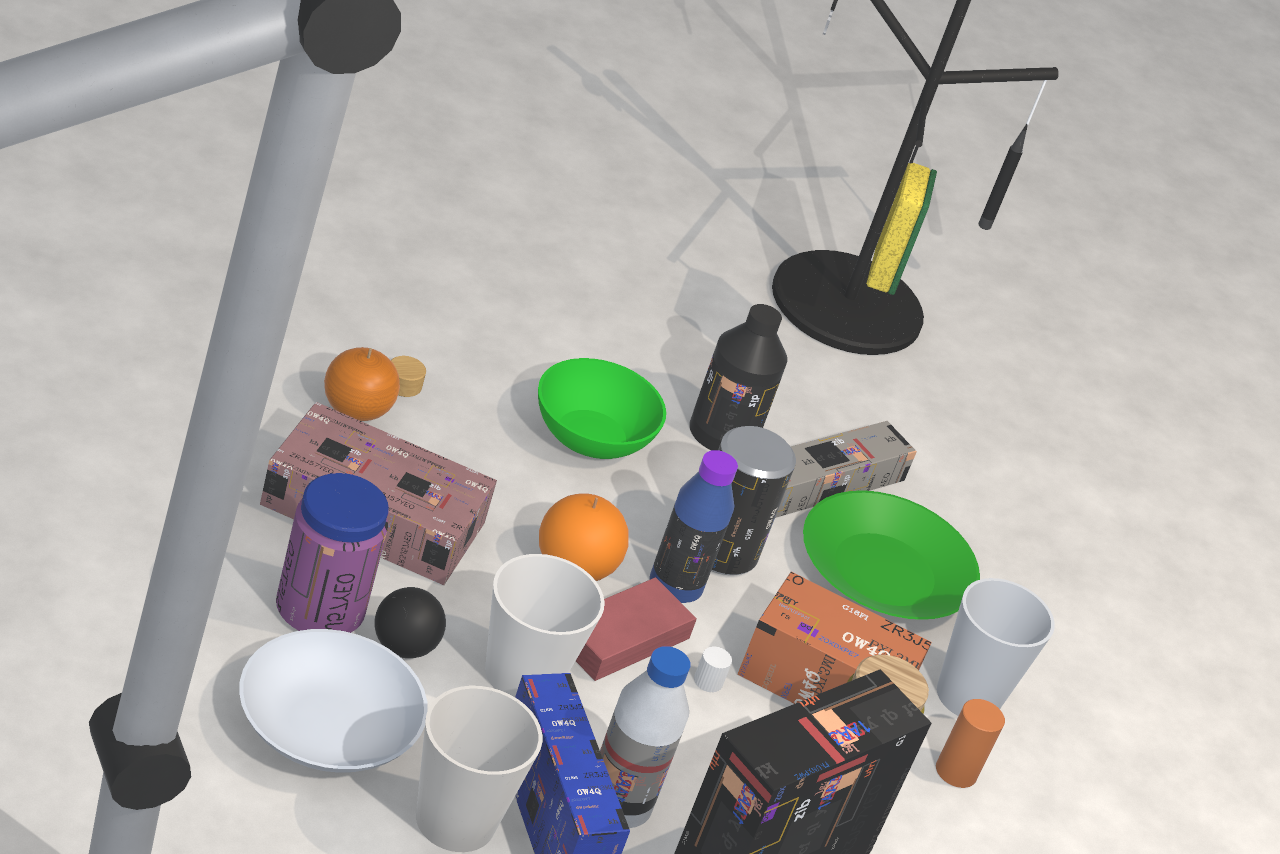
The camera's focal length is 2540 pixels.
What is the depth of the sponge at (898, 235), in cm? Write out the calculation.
True span ≈ 11.8 cm
Edge pixels: (878, 289), (925, 167)
Apparent span = √((925 − 878)² + (289 − 167)²) = 131 px
Distance from the camera = focal length × true span ÷ apparent span = 2540 × 11.8 ÷ 131 = 228.8 cm
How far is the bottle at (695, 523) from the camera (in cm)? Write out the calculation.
True span ≈ 4.7 cm
Edge pixels: (671, 515), (724, 534)
Apparent span = √((724 − 671)² + (534 − 515)²) = 56 px
Distance from the camera = focal length × true span ÷ apparent span = 2540 × 4.7 ÷ 56 = 213.2 cm
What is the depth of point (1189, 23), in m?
3.251
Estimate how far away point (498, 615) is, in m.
1.982
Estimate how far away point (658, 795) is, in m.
1.955
